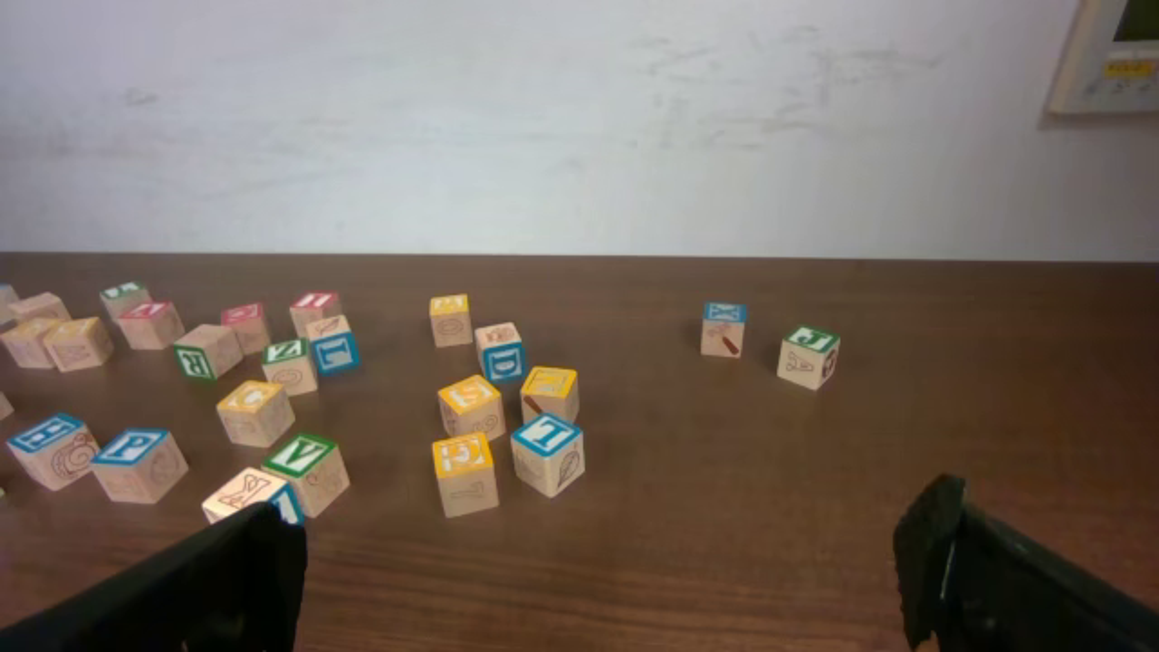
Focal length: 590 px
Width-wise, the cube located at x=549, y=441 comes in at 4 centimeters.
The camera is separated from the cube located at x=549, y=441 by 33 centimeters.
